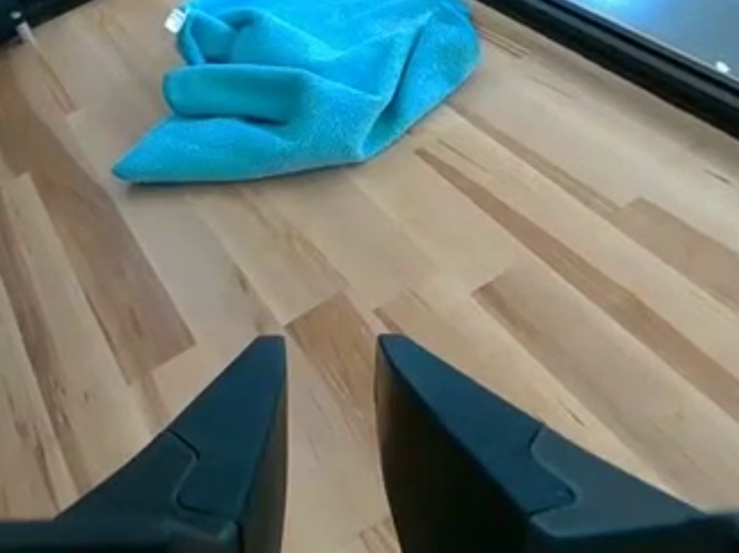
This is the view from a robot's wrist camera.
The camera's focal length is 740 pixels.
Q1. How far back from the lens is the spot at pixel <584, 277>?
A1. 40.3 cm

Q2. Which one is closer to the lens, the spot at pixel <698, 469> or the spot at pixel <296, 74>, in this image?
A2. The spot at pixel <698, 469>

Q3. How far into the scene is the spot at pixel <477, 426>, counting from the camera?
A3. 7.9 cm

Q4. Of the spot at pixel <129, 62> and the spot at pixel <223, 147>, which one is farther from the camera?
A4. The spot at pixel <129, 62>

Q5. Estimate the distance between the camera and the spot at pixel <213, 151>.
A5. 48.1 cm

